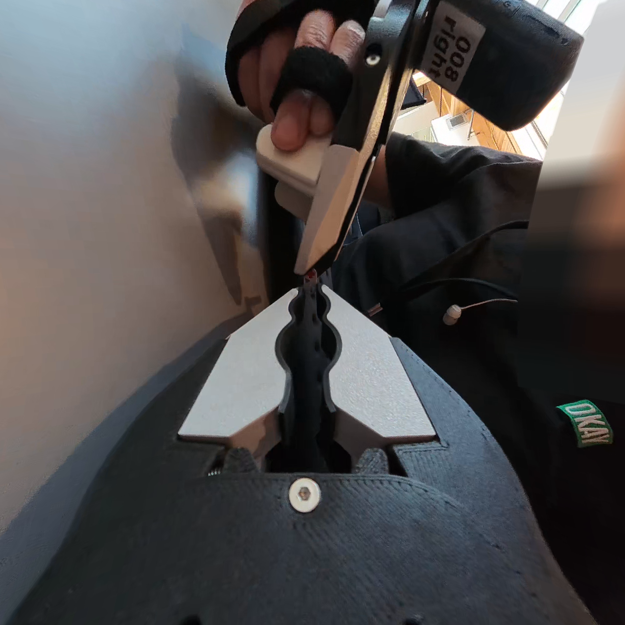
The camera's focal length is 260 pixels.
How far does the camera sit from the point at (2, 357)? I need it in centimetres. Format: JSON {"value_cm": 6}
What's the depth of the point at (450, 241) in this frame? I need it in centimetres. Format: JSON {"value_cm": 31}
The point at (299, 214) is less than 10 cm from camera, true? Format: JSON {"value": false}
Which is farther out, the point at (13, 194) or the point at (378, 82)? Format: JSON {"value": "point at (378, 82)"}
